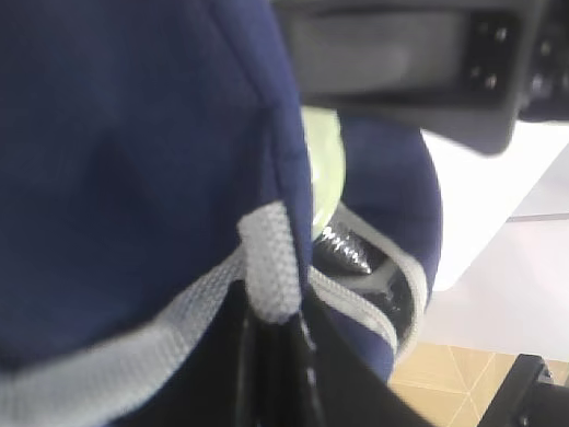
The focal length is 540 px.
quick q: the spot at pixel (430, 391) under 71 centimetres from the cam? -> No
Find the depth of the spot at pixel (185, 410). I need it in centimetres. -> Somewhere near 7.2 centimetres.
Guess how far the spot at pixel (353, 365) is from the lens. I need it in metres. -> Somewhere near 0.085 metres.
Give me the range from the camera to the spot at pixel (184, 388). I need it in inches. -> The depth is 3.1 inches.
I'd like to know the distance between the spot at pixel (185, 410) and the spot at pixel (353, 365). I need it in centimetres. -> Approximately 2.7 centimetres.
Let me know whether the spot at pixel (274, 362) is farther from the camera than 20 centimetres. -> No
